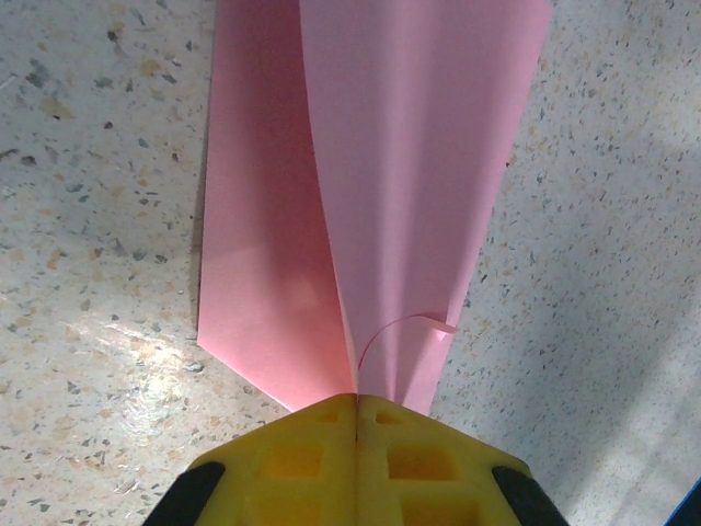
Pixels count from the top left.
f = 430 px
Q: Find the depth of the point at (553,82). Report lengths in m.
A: 0.143
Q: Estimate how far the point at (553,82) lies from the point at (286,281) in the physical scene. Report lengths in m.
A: 0.111
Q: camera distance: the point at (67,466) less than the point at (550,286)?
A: Yes
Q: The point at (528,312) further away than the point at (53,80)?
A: Yes
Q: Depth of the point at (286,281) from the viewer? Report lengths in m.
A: 0.121
